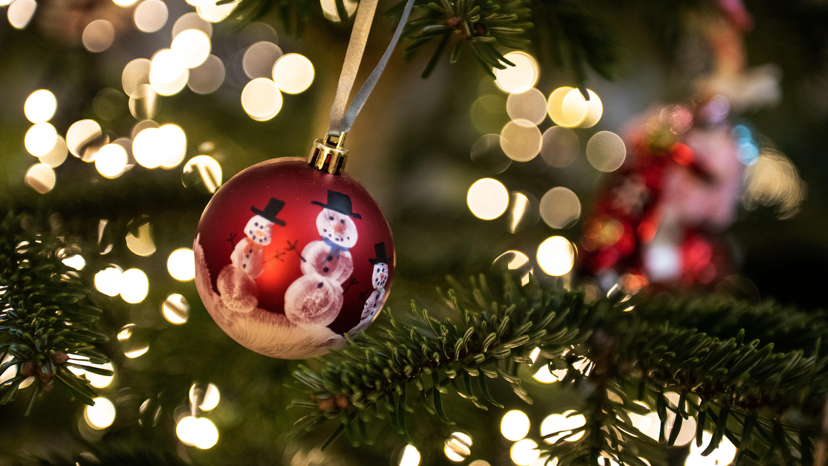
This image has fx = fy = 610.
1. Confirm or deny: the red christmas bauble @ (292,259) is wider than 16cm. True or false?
false
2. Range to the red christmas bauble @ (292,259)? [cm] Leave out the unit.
20.5
